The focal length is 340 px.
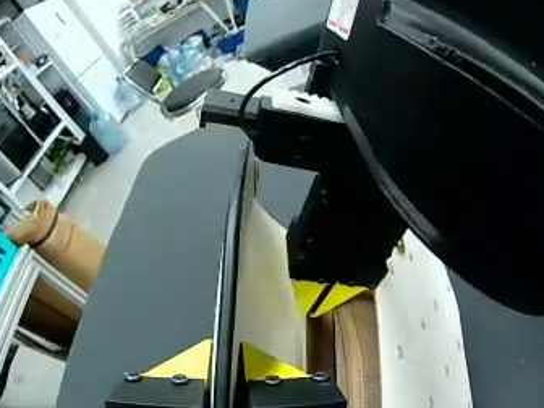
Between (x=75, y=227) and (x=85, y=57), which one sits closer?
(x=75, y=227)

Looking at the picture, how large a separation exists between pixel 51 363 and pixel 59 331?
0.274 meters

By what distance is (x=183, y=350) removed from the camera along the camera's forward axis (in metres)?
0.332

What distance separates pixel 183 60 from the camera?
11.158 feet

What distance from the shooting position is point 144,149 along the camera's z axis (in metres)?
2.981

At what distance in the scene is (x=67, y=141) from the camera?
323.3 centimetres

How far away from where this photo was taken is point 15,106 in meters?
2.525

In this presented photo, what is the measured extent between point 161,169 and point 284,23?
706mm

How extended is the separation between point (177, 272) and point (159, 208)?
0.170 m

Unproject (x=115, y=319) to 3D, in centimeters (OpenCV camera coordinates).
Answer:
(-20.8, 15.6, 40.8)

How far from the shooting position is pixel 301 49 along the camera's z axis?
37.02 inches

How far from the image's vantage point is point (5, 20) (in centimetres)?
256.4

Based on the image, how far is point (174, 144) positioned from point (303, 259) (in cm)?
62.3

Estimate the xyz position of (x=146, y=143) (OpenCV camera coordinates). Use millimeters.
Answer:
(-1173, -589, 3059)

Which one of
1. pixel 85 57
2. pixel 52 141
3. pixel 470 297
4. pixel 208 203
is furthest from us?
pixel 85 57

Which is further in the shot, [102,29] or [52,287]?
[102,29]

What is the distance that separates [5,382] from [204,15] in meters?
4.574

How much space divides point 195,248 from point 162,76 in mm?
1613

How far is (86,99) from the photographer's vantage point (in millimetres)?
3346

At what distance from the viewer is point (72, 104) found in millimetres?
3257

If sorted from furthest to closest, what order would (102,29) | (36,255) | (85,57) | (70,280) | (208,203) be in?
(102,29)
(85,57)
(70,280)
(36,255)
(208,203)

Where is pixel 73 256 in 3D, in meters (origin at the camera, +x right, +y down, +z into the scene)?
(-0.607, 0.158, 0.920)

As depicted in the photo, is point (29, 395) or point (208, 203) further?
point (29, 395)
